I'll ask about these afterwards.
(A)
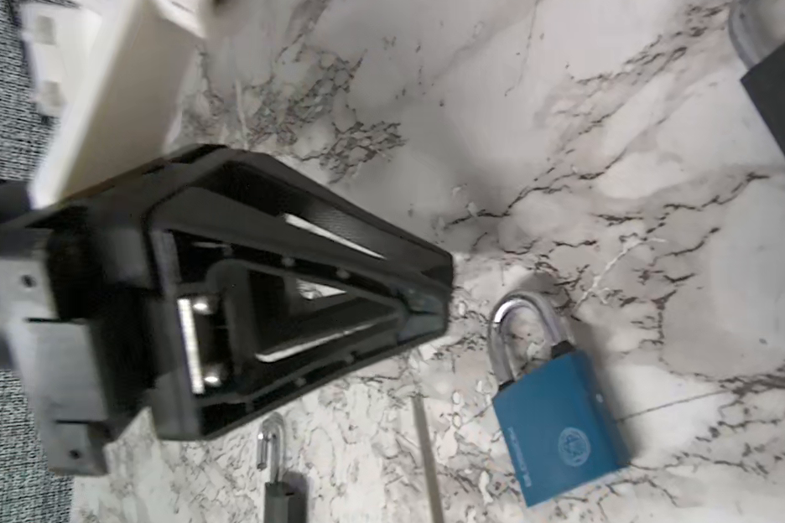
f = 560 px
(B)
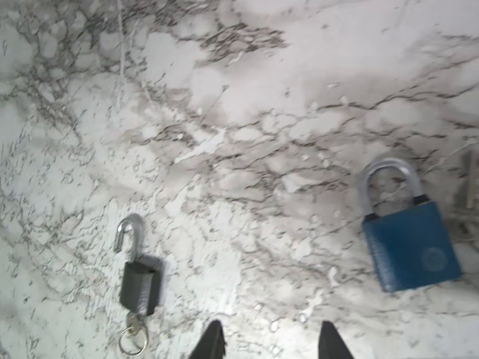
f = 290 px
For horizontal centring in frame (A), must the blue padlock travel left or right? left
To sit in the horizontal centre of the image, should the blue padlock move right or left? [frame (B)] left
